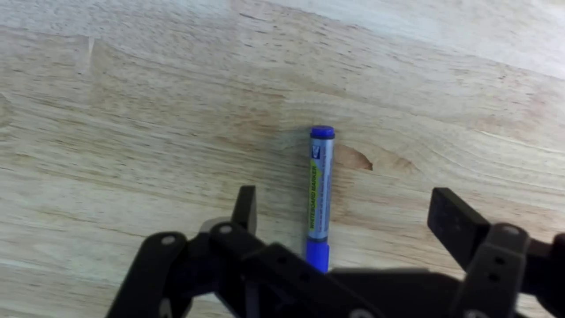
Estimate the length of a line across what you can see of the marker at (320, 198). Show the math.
True span ~ 1.7 cm
Edges: (308, 198), (331, 199)
Span in the image = sqrt((331 - 308)**2 + (199 - 198)**2) = 23 px
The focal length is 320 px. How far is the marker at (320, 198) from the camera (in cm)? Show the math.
Depth = focal length * true span / span in the image = 320 * 1.7 / 23 = 23.7 cm
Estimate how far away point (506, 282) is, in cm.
8.4
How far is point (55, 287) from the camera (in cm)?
28.6
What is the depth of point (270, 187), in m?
0.265
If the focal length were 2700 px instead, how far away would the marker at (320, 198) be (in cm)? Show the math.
Depth = focal length * true span / span in the image = 2700 * 1.7 / 23 = 199.6 cm
